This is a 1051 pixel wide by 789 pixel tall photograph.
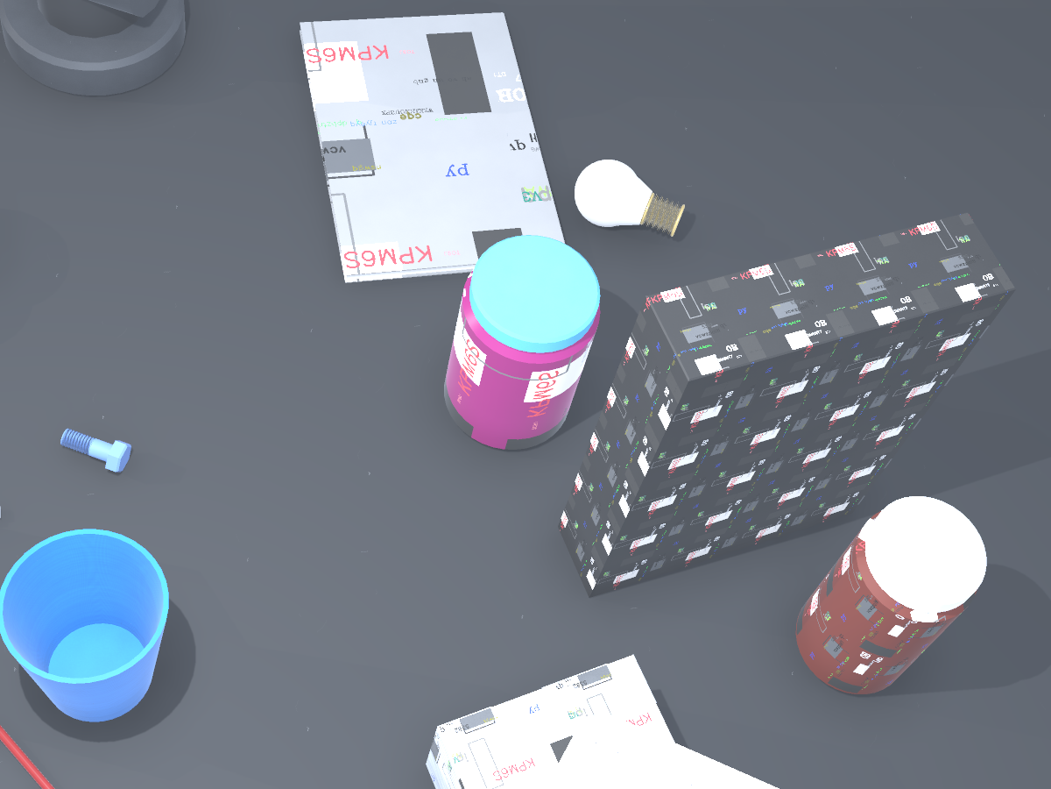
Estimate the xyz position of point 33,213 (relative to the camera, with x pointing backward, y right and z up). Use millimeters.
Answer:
(-1110, -345, 127)

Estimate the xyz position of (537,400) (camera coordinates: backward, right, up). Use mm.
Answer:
(-1010, 8, -4)

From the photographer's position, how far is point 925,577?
90.0cm

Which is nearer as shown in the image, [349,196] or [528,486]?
[528,486]

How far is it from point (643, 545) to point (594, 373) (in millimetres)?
175

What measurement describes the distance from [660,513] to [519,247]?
0.619ft

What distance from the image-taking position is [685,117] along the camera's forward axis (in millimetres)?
1246

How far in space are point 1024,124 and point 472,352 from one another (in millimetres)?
572

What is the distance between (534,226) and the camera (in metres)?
1.157

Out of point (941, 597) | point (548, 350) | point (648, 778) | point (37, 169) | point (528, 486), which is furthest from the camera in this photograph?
point (37, 169)

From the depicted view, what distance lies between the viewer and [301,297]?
3.633 ft

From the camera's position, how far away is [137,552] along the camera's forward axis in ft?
2.914

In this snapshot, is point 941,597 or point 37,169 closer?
point 941,597

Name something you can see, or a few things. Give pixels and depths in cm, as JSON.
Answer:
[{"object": "bolt", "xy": [98, 449], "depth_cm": 100.9}, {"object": "bulb", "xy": [621, 198], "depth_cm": 114.2}]

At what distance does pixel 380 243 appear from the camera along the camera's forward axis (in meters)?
1.129

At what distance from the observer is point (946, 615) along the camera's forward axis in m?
0.910

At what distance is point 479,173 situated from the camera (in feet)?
3.853

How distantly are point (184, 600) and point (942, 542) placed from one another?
1.507 ft
